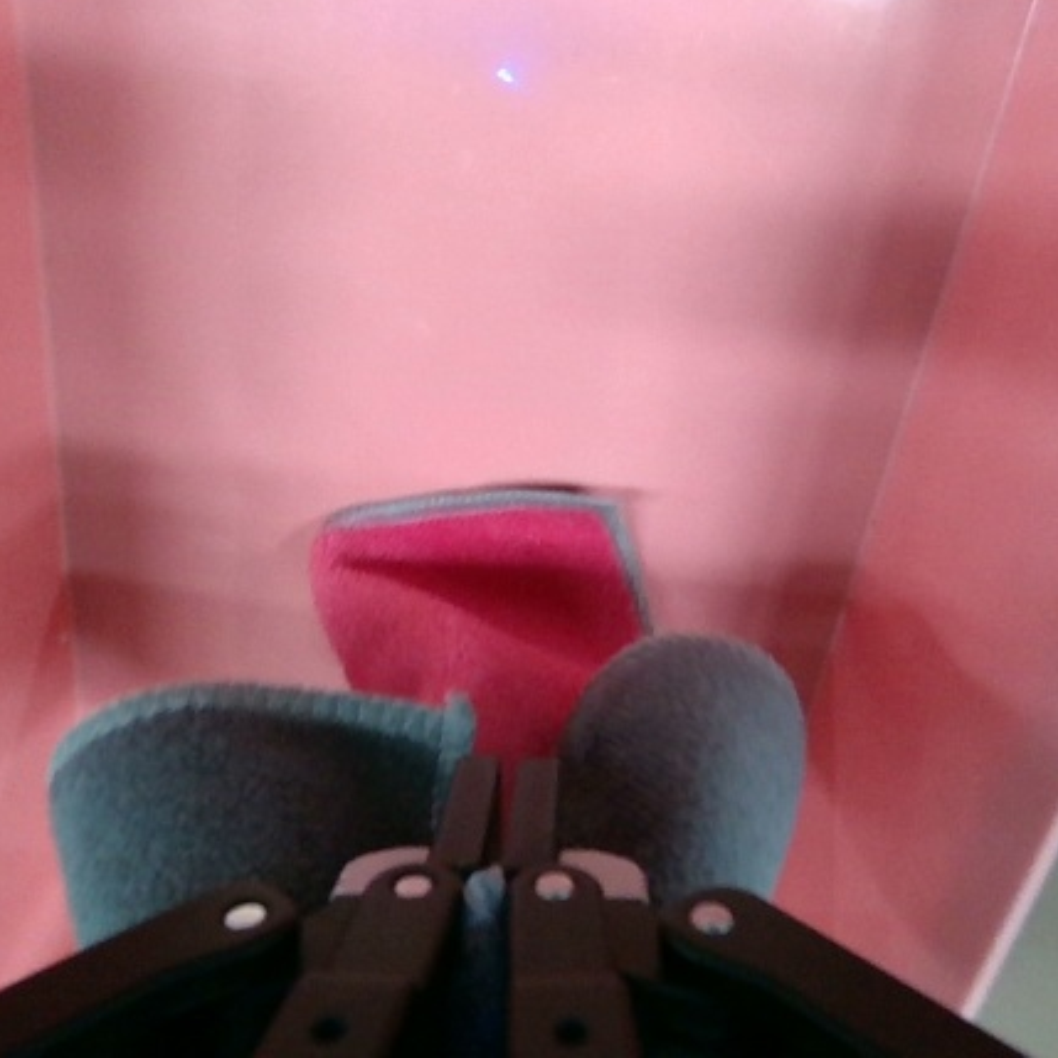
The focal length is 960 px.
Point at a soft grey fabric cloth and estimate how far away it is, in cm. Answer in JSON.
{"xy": [193, 787], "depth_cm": 15.4}
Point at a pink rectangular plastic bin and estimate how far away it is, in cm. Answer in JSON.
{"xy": [879, 225], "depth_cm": 23.1}
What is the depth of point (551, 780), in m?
0.151
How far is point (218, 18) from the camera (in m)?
0.205
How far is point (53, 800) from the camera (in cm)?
16.0
